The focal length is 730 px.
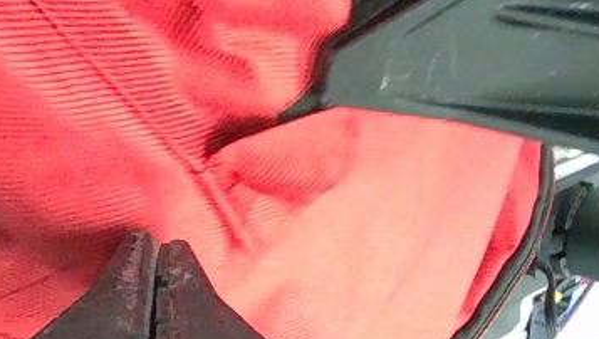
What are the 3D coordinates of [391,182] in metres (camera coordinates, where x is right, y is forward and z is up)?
(0.023, 0.199, -0.003)

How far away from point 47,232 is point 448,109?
81 millimetres

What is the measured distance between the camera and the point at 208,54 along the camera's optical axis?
0.121 metres

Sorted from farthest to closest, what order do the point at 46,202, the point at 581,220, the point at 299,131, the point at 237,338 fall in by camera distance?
the point at 581,220 → the point at 299,131 → the point at 46,202 → the point at 237,338

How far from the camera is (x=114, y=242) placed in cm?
13.5

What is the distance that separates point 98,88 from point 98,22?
1.1 centimetres

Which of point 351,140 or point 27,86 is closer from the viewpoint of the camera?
point 27,86

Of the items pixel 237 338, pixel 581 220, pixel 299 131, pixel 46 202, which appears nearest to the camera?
pixel 237 338

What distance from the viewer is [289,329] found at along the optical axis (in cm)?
19.4

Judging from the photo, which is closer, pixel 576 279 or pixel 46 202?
pixel 46 202

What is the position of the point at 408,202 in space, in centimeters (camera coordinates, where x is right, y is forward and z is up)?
(2.9, 21.2, -0.9)

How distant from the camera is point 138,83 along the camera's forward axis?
0.382 ft

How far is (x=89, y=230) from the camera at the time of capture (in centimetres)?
13.0

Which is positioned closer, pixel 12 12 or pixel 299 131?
pixel 12 12

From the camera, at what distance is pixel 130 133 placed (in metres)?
0.121

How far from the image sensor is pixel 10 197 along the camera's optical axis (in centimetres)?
11.7

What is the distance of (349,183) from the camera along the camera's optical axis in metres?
0.181

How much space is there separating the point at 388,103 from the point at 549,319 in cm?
45.7

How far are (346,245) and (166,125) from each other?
8.1 centimetres

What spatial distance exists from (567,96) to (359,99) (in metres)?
0.040

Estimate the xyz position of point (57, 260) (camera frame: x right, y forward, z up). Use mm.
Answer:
(-46, 132, -17)

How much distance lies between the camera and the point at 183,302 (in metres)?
0.100
